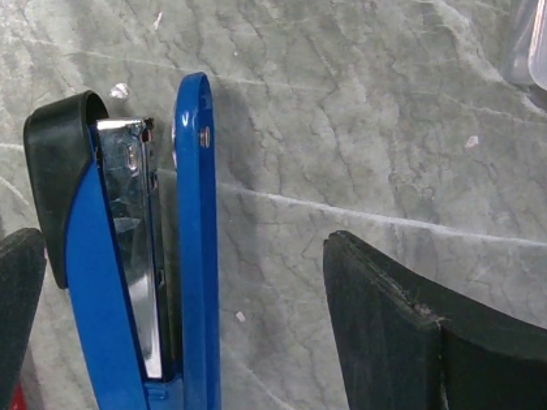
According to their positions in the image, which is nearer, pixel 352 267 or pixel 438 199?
pixel 352 267

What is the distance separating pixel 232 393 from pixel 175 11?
0.15 m

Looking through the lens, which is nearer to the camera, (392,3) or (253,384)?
(392,3)

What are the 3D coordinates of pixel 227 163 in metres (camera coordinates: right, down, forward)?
(-0.018, -0.016, 0.212)

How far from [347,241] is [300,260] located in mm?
86

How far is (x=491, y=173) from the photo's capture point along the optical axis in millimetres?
218

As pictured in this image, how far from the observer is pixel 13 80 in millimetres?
203

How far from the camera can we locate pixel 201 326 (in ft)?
0.62

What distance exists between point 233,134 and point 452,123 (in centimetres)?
8.0

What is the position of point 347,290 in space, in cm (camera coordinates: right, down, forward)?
(1.6, 1.9, 12.8)

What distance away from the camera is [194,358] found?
19.2cm

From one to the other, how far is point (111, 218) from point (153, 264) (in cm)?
2.2

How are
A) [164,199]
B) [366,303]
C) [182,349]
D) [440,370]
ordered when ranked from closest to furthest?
1. [440,370]
2. [366,303]
3. [182,349]
4. [164,199]

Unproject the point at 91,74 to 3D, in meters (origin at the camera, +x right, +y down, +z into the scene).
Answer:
(-0.068, -0.049, 0.204)

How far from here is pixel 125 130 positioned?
0.606 feet

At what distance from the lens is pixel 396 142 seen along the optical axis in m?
0.21

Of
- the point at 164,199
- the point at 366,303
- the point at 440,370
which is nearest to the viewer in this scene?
the point at 440,370

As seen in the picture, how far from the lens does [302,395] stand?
9.02 inches

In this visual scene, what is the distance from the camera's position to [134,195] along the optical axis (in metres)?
0.19

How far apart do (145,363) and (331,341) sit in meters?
0.07

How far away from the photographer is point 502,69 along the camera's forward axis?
0.21 meters

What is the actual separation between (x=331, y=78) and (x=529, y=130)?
0.243 ft
